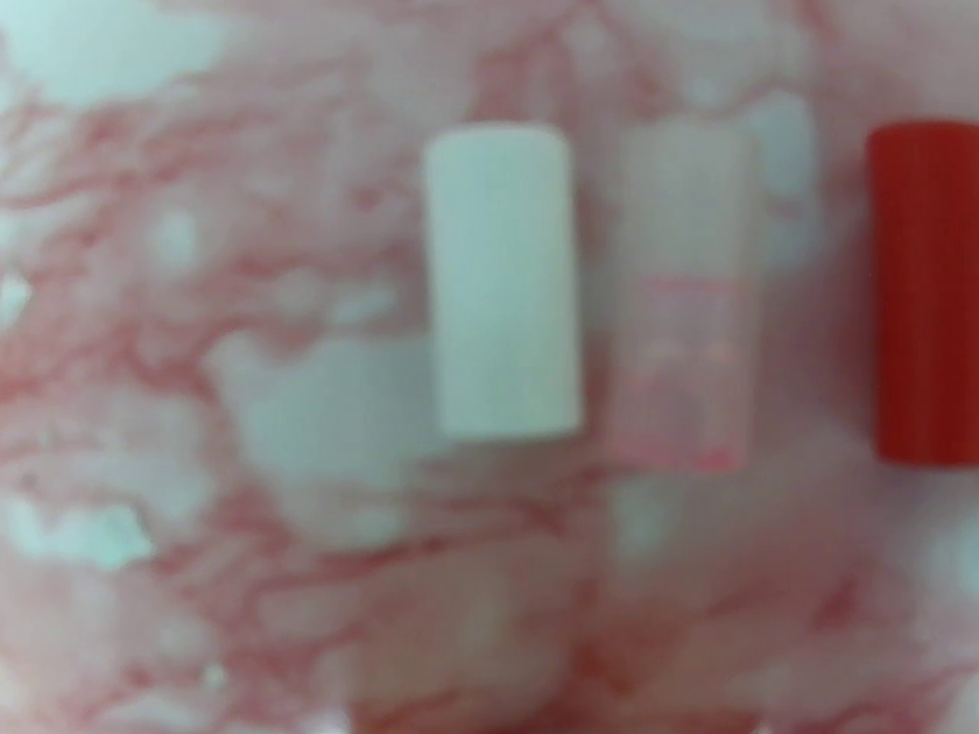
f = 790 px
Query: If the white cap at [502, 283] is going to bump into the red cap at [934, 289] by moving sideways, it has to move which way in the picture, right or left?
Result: right
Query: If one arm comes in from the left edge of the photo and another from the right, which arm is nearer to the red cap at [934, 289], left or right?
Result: right
